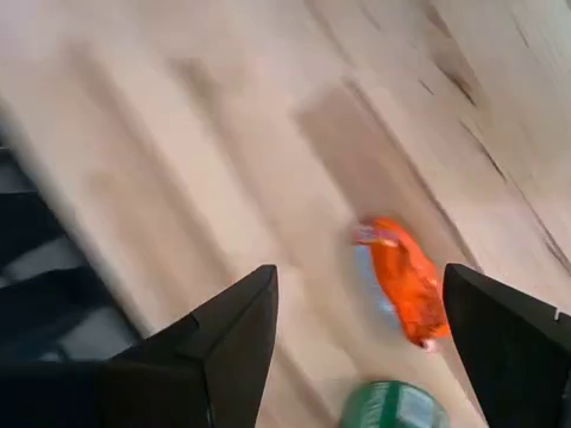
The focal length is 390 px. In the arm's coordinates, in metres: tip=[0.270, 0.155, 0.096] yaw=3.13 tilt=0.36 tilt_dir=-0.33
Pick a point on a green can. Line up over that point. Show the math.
Green can: pixel (387, 404)
Where the gripper would land: (416, 203)
Gap right in the picture ≈ -0.007 m
Gap up in the picture ≈ -0.113 m
Picture right, in the arm's axes = (cos(yaw), sin(yaw)) = (cos(3.13), sin(3.13)) = (-1.000, 0.012)
Picture up, in the arm's axes = (-sin(yaw), cos(yaw)) = (-0.012, -1.000)
Move = gap right * picture right + gap up * picture up = -0.007 * (-1.000, 0.012) + (-0.113) * (-0.012, -1.000) = (0.008, 0.113) m
Goal = tip + move = (0.270, 0.155) + (0.008, 0.113) = (0.278, 0.268) m
Distance to move = sqrt(0.008^2 + 0.113^2) = 0.113 m
Lined up to begin with (within 0.02 m)? 0.113 >= 0.02, so no
